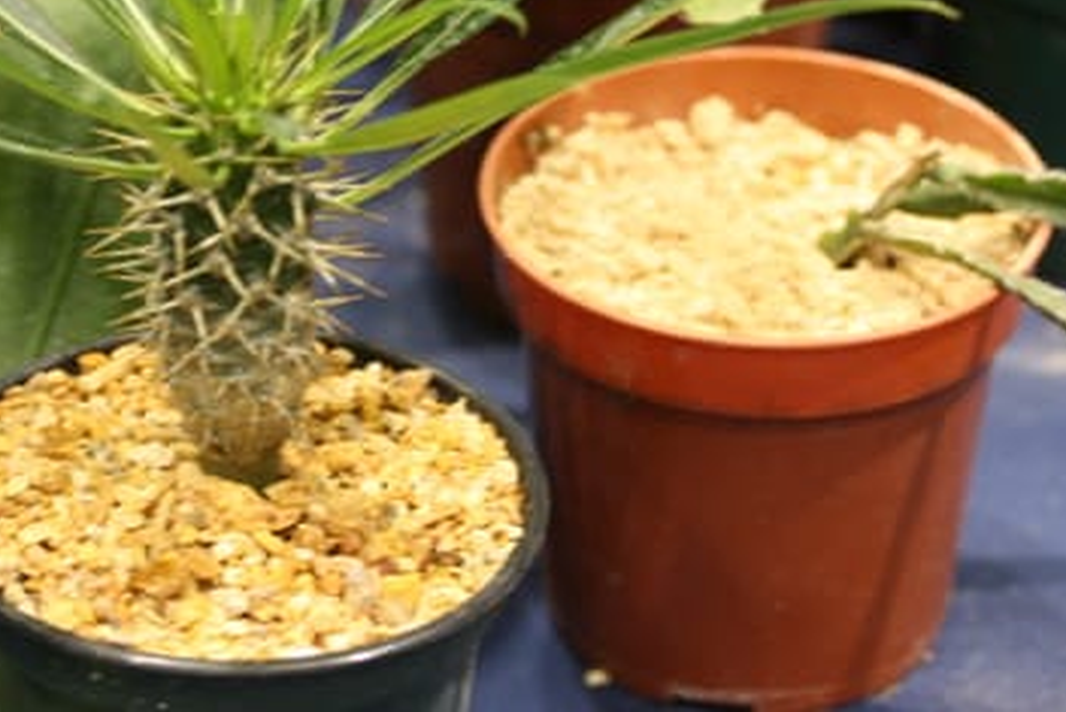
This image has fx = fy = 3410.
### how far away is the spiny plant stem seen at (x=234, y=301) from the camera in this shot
The estimated depth of the spiny plant stem seen at (x=234, y=301) from the camera is 623 millimetres.

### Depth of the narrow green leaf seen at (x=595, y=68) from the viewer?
From the viewpoint of this photo, the narrow green leaf seen at (x=595, y=68) is 572 millimetres away.

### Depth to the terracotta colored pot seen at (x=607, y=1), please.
The terracotta colored pot seen at (x=607, y=1) is at a depth of 860 millimetres.

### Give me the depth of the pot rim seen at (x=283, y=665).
The pot rim seen at (x=283, y=665) lies at roughly 596 millimetres from the camera.

